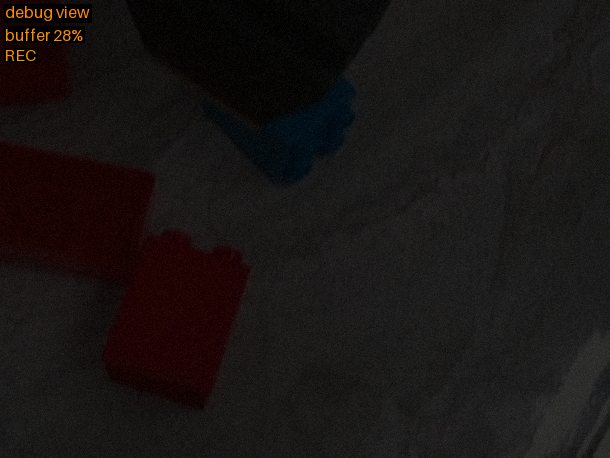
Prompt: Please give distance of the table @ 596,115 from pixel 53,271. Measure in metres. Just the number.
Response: 0.208

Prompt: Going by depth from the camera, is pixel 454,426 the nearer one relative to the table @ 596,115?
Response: Yes.

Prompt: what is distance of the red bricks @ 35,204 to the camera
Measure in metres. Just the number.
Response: 0.238

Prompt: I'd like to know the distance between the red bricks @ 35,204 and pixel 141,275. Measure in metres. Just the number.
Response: 0.043

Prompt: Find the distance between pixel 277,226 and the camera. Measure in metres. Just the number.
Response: 0.270

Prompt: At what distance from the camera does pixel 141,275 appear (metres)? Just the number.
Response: 0.225

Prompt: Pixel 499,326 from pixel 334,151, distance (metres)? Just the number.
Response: 0.082

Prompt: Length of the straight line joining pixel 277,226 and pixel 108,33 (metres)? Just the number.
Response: 0.095

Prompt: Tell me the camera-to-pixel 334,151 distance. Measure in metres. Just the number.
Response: 0.283

